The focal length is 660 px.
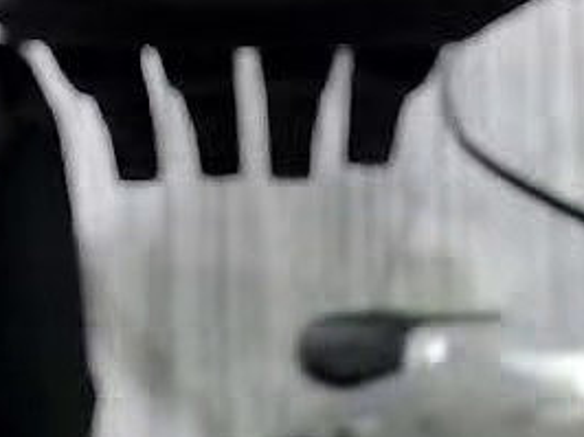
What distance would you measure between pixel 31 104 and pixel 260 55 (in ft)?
0.117

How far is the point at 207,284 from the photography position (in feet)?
2.023

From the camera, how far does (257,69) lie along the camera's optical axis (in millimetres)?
103

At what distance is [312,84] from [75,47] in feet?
0.139

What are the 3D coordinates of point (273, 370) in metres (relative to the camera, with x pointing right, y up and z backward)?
(-0.017, -0.137, -0.613)

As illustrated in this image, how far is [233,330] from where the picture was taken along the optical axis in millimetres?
616

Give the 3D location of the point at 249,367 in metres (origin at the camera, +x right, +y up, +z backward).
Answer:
(-0.039, -0.135, -0.615)

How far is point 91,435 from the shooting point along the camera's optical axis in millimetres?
122

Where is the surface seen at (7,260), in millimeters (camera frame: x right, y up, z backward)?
(-36, -5, -84)

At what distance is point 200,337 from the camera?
0.616 metres

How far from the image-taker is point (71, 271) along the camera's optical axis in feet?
0.318

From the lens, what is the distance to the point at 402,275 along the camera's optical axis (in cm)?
60.7

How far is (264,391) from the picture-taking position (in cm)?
61.3

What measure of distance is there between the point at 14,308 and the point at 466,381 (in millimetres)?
287

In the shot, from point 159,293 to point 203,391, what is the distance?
98mm

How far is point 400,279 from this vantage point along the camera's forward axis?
60.8 centimetres
